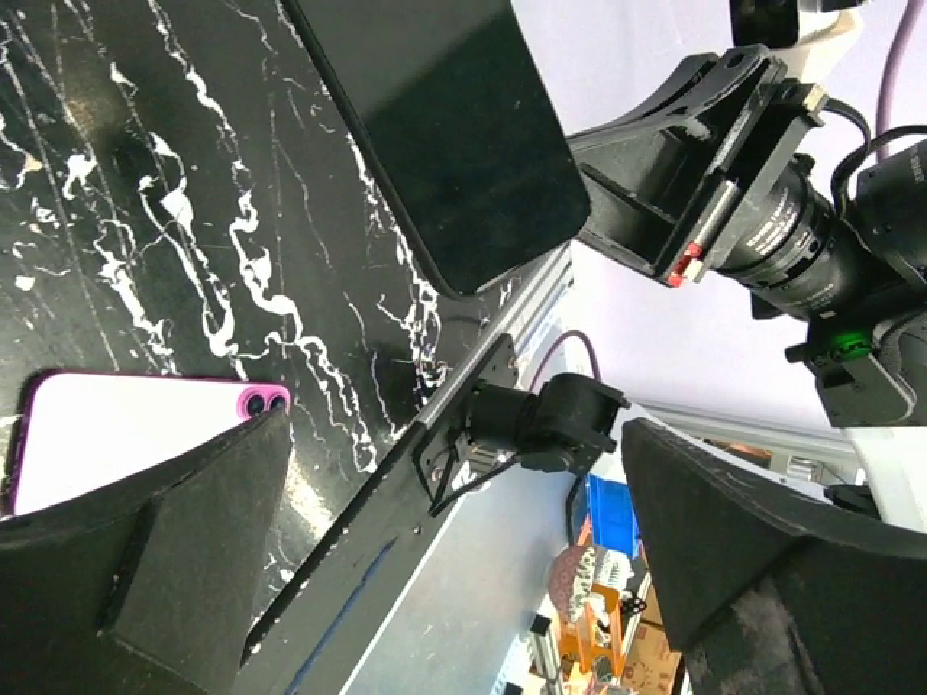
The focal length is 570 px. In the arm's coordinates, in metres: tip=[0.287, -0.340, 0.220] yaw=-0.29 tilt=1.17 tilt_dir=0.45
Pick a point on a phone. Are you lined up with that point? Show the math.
Phone: pixel (436, 86)
Going straight down, the gripper lands at: (56, 346)
Offset right in the picture: about 0.057 m
Offset up in the picture: about 0.103 m
Picture right, in the arm's axes = (cos(yaw), sin(yaw)) = (cos(-0.29), sin(-0.29)) = (0.958, -0.286)
Picture up, in the arm's axes = (-sin(yaw), cos(yaw)) = (0.286, 0.958)
Move = offset right * picture right + offset up * picture up = 0.057 * (0.958, -0.286) + 0.103 * (0.286, 0.958) = (0.084, 0.082) m
New position = tip + move = (0.287, -0.340) + (0.084, 0.082) = (0.371, -0.258) m
Distance to move = sqrt(0.084^2 + 0.082^2) = 0.117 m
Lined up (within 0.02 m)? 0.117 >= 0.02, so no
